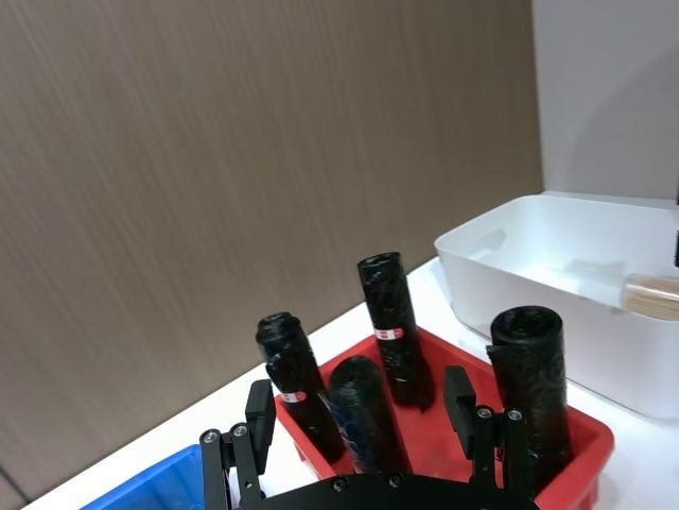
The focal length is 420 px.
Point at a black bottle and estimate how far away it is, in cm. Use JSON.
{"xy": [286, 351], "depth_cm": 35.5}
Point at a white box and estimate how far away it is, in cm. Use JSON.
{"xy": [562, 254], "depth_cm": 59.2}
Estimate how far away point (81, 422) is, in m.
0.485
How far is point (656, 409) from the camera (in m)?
0.357
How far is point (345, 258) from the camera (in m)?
0.654
